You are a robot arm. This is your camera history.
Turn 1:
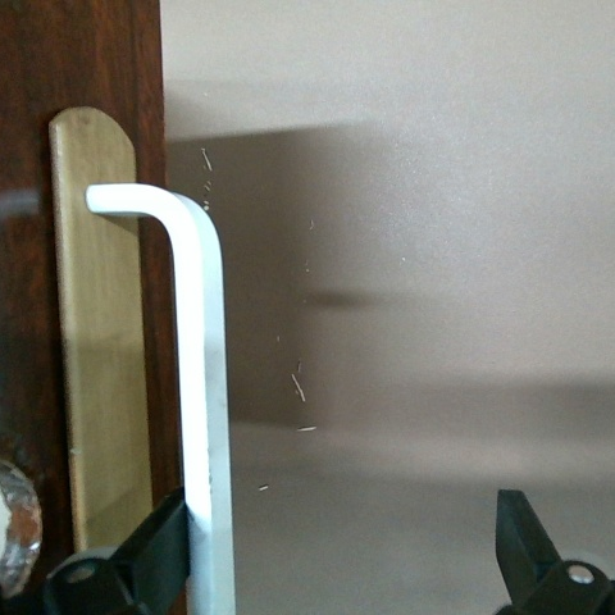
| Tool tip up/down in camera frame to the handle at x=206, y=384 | up |
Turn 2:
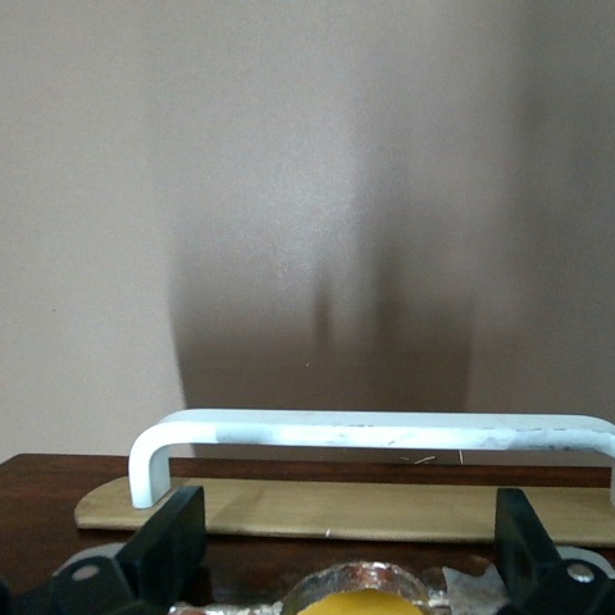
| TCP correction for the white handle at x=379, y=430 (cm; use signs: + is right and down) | (+0.9, -2.7) |
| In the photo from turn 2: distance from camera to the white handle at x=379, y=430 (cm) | 15.4 |
